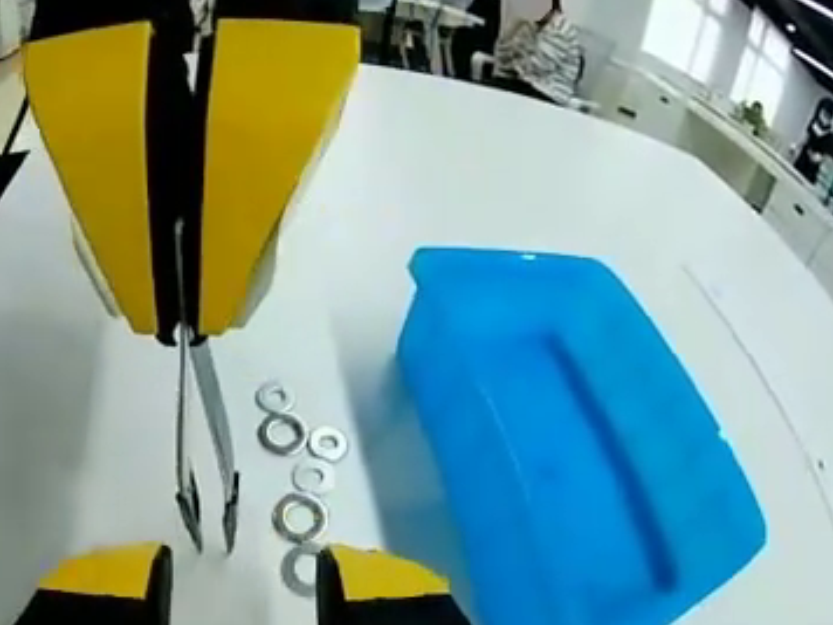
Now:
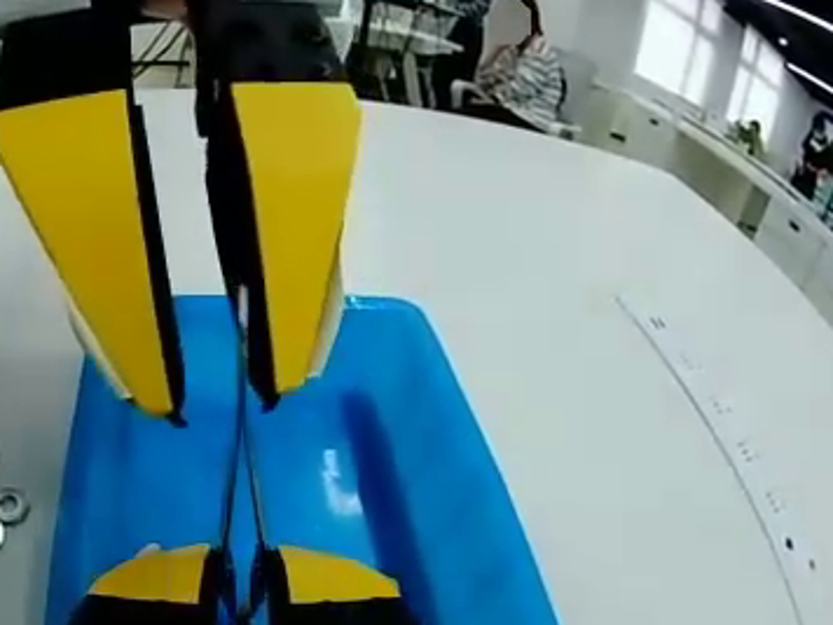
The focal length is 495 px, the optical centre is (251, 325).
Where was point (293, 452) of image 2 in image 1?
[527, 379]
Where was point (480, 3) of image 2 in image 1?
out of view
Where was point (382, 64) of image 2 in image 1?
[402, 33]
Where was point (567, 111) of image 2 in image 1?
[584, 87]
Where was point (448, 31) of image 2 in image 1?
[468, 4]
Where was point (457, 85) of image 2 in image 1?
[477, 57]
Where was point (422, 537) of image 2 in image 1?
[626, 435]
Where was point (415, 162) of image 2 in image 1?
[505, 139]
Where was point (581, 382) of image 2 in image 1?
[675, 332]
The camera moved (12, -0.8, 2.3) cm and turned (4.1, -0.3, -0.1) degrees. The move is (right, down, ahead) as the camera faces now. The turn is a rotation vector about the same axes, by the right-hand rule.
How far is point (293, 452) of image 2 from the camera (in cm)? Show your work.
Match in image 1: (527, 379)
Lens distortion: too large to triangulate
Estimated depth: about 19.0 cm
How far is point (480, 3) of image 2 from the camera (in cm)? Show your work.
Match in image 1: out of view, so can't triangulate
Estimated depth: about 159.1 cm
